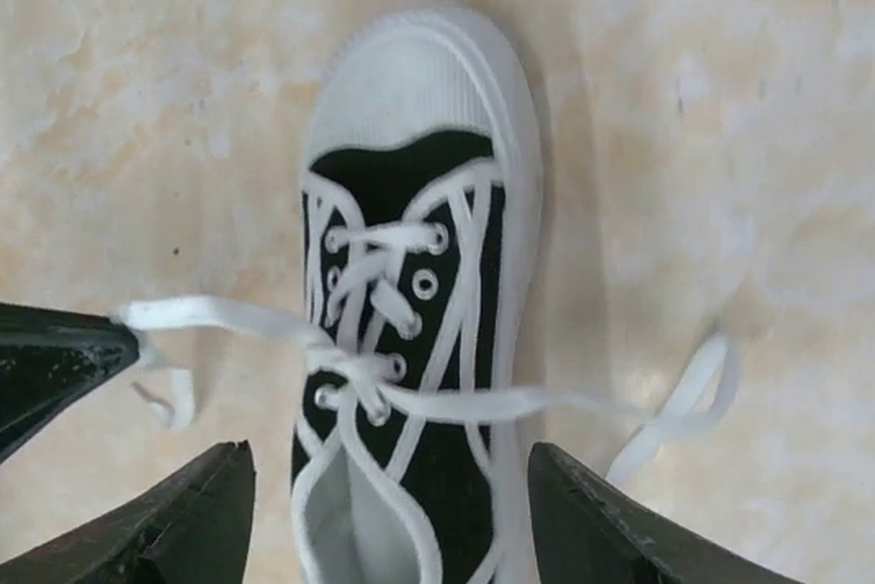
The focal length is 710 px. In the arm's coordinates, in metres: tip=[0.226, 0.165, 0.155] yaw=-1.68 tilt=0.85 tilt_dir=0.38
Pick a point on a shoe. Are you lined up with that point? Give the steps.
Shoe: at (421, 154)
Going straight down, the gripper lands at: (529, 379)
Error right in the image ≈ -0.038 m
Error up in the image ≈ 0.074 m
Image right, in the arm's axes = (cos(yaw), sin(yaw)) = (cos(-1.68), sin(-1.68)) = (-0.109, -0.994)
Image up, in the arm's axes = (-sin(yaw), cos(yaw)) = (0.994, -0.109)
Move = error right × image right + error up × image up = -0.038 × (-0.109, -0.994) + 0.074 × (0.994, -0.109) = (0.078, 0.030) m
Target = tip + move = (0.226, 0.165) + (0.078, 0.030) = (0.304, 0.195) m
Length of the move = √(0.078² + 0.030²) = 0.084 m
Lined up (within 0.02 m)? 0.084 ≥ 0.02, so no
